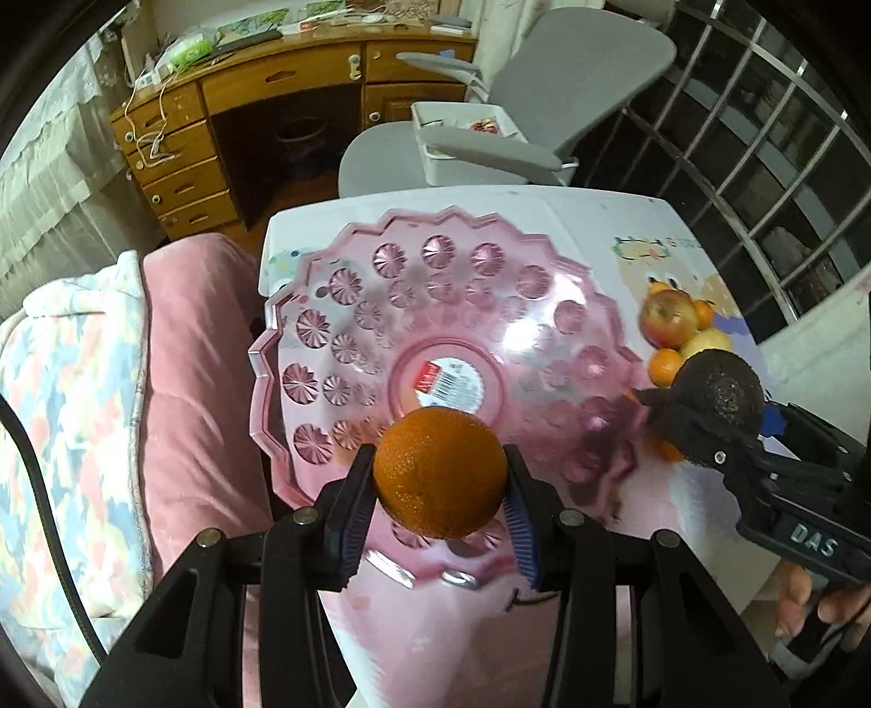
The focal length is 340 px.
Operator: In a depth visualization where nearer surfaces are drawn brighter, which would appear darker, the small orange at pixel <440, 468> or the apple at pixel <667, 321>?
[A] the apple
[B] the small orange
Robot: [A]
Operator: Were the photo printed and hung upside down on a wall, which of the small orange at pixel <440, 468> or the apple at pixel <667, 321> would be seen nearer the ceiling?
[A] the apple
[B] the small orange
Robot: [B]
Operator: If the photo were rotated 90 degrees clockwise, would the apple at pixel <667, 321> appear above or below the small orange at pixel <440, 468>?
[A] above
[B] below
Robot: [B]
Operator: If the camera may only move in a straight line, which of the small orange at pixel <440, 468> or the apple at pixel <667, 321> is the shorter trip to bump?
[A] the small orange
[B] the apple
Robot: [A]
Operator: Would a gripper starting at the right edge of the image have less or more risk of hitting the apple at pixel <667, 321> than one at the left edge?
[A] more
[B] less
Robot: [A]
